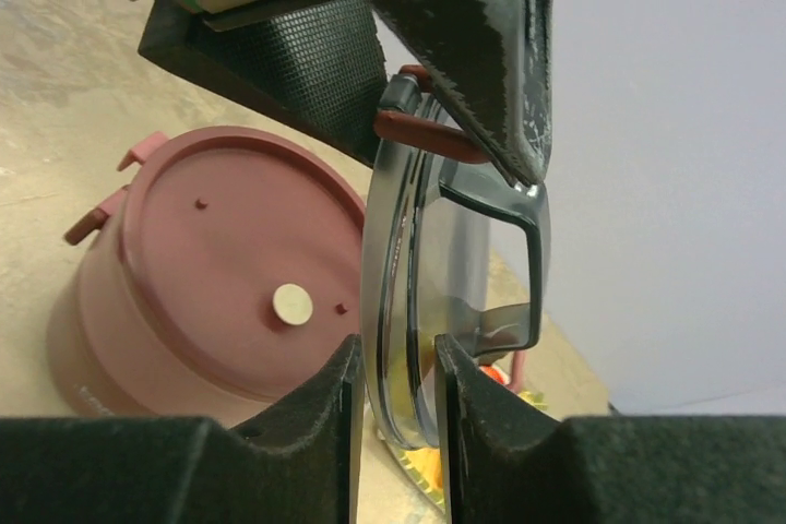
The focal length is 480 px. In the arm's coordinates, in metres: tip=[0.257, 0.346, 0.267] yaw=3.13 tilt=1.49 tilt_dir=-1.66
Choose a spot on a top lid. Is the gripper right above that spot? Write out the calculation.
Top lid: at (242, 224)
Spot straight below the gripper: (401, 352)
Error right in the image ≈ -0.030 m
Error up in the image ≈ 0.092 m
Image right, in the arm's axes = (cos(yaw), sin(yaw)) = (cos(3.13), sin(3.13)) = (-1.000, 0.012)
Image up, in the arm's axes = (-sin(yaw), cos(yaw)) = (-0.012, -1.000)
Move = error right * image right + error up * image up = -0.030 * (-1.000, 0.012) + 0.092 * (-0.012, -1.000) = (0.029, -0.092) m
New position = tip + move = (0.257, 0.346) + (0.029, -0.092) = (0.286, 0.254) m
Length of the move = sqrt(0.029^2 + (-0.092)^2) = 0.096 m
Lined up (within 0.02 m)? 0.096 >= 0.02, so no
